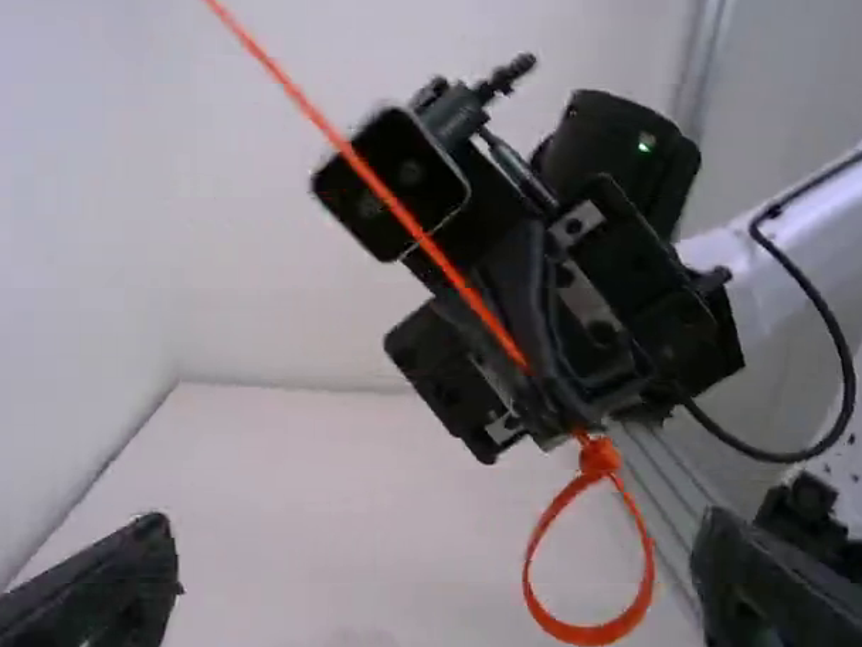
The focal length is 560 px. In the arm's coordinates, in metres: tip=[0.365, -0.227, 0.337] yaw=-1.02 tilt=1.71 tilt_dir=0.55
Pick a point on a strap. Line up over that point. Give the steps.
Strap: at (600, 461)
Spot straight below the gripper: below the image
Offset right in the image: about 0.039 m
Offset up in the image: about 0.033 m
Image right, in the arm's axes = (cos(yaw), sin(yaw)) = (cos(-1.02), sin(-1.02)) = (0.523, -0.852)
Image up, in the arm's axes = (-sin(yaw), cos(yaw)) = (0.852, 0.523)
Move = offset right * image right + offset up * image up = 0.039 * (0.523, -0.852) + 0.033 * (0.852, 0.523) = (0.049, -0.016) m
Target = tip + move = (0.365, -0.227) + (0.049, -0.016) = (0.414, -0.243) m
Distance to move = sqrt(0.049^2 + (-0.016)^2) = 0.052 m
Lined up before moving (within 0.02 m)? 0.052 >= 0.02, so no
